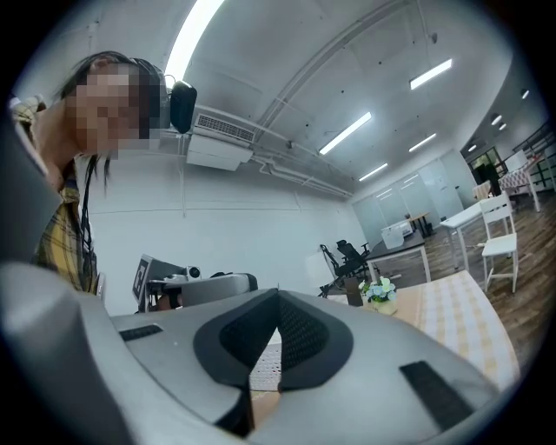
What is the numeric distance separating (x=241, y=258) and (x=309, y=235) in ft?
5.89

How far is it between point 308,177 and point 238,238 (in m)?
2.19

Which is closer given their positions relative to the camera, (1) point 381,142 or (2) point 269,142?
(2) point 269,142

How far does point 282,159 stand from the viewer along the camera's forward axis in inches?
124.60

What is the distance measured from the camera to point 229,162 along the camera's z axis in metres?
2.02

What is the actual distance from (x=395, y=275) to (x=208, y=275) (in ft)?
11.16

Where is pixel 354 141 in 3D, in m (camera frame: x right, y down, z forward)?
(2.357, -2.464, 3.286)

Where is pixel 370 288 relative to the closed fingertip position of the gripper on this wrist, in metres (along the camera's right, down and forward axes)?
(0.443, 0.263, 0.393)

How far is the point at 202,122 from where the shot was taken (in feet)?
4.19

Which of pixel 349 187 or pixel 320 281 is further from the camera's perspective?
pixel 349 187

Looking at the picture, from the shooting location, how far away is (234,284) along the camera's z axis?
10.9 cm

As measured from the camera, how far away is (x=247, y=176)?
8.628 feet

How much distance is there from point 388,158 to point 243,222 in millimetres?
6092

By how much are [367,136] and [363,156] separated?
1.18 meters

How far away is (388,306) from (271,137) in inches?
124.59

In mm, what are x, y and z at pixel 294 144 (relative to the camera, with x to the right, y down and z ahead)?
(281, -1322, 2043)

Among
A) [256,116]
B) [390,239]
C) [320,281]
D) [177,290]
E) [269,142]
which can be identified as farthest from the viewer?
[269,142]

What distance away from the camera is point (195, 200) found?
1.79m

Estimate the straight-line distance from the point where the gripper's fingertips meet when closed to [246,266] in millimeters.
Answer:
1955

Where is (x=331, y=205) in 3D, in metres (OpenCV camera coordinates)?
(1.983, -0.602, 4.605)

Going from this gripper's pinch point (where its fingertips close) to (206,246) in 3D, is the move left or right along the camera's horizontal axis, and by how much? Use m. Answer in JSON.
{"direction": "left", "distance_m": 0.972}

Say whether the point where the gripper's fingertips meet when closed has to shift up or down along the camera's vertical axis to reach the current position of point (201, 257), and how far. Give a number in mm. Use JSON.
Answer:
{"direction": "down", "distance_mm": 422}

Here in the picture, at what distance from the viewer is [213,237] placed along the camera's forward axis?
1759mm

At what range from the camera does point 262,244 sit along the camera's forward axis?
2.23 m

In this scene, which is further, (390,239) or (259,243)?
(259,243)

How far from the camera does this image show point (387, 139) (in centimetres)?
335.5

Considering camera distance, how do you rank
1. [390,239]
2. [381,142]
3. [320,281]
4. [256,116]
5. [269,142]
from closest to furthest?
[320,281], [390,239], [256,116], [269,142], [381,142]
